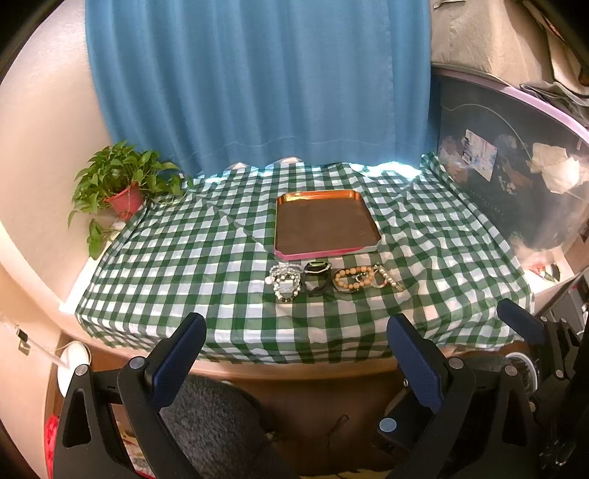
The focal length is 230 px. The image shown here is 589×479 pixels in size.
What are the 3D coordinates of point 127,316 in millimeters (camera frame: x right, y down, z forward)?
(-402, 162, 417)

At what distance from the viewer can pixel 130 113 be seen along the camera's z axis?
22.22 inches

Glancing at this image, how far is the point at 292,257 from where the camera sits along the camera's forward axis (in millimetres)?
499

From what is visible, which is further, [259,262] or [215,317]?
[259,262]

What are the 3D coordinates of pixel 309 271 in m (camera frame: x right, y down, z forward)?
(0.028, 0.044, 0.441)

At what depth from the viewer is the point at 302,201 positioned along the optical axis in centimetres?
66.3

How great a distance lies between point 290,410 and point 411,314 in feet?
2.013

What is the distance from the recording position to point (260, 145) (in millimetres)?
742

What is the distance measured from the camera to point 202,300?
447mm

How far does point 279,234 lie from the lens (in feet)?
1.867

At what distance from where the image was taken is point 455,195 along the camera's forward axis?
0.616 metres

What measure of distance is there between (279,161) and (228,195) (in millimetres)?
270

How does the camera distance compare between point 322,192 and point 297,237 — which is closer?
point 297,237

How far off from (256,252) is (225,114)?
0.535 meters

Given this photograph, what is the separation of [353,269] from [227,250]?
302 mm

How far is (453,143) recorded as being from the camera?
58.4 centimetres

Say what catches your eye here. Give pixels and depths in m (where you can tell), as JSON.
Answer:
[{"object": "grey chair seat", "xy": [210, 424]}, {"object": "dark storage bin", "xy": [515, 173]}, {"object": "copper tray", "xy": [363, 206], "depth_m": 0.623}, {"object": "pale bead strand", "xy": [387, 277]}, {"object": "tan wooden bead bracelet", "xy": [352, 278]}, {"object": "potted plant", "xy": [123, 184], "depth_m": 0.603}]
